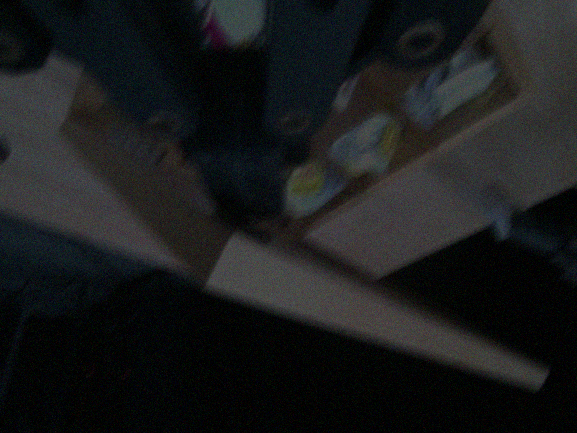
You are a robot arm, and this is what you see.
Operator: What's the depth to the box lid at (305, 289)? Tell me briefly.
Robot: About 7.7 centimeters from the camera.
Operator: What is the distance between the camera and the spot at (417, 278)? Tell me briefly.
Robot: Approximately 110.5 centimeters.
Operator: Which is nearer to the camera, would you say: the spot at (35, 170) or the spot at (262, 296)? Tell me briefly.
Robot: Closer: the spot at (262, 296)
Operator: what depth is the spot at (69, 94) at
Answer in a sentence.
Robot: The spot at (69, 94) sits about 31.7 centimeters away.
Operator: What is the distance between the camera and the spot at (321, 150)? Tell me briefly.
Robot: Around 31.5 centimeters.
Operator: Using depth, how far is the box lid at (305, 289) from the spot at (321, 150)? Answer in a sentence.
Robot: That's roughly 24.8 centimeters.
